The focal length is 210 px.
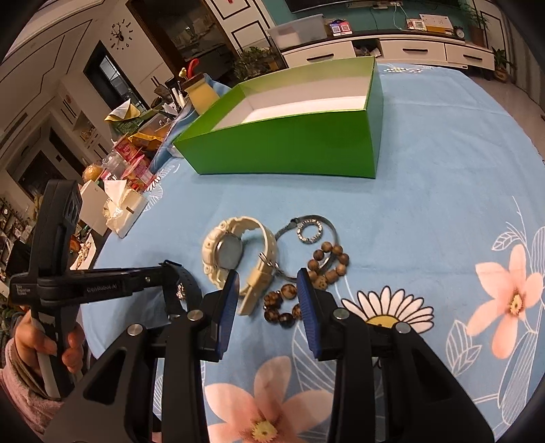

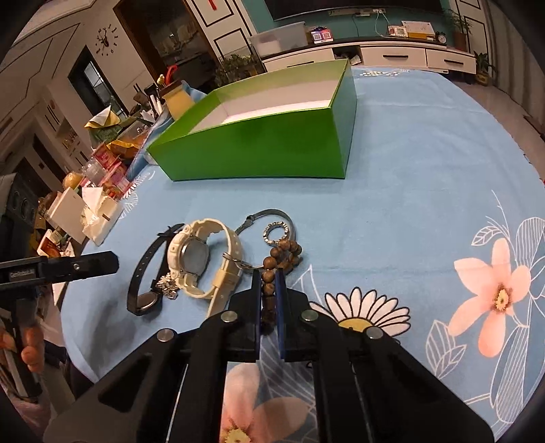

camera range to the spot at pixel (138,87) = 195.1 cm.
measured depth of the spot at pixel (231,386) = 10.9 cm.
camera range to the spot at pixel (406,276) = 11.5 cm.
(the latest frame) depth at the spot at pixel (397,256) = 12.5 cm.
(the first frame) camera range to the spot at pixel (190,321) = 7.2 cm.
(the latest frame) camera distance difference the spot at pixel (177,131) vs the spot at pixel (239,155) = 9.8 cm.
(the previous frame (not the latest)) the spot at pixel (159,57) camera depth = 172.6 cm.
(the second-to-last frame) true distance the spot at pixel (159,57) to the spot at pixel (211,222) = 284.0 cm.
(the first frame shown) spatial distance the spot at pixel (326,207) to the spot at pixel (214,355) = 15.4 cm.
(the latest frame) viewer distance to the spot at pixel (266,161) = 20.6 cm.
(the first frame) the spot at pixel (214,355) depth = 6.5 cm.
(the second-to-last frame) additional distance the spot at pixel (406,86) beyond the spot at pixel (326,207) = 7.4 cm.
